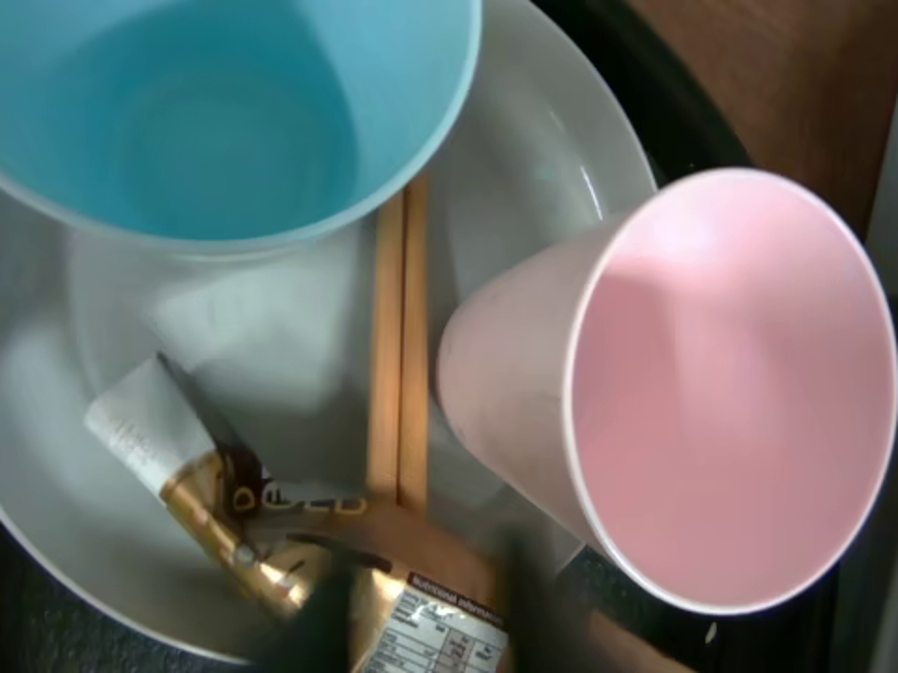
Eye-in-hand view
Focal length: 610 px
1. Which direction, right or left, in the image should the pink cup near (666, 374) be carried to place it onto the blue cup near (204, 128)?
Left.
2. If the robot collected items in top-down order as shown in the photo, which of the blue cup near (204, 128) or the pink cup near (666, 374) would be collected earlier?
The blue cup.
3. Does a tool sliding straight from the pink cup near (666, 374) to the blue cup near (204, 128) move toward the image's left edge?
Yes.
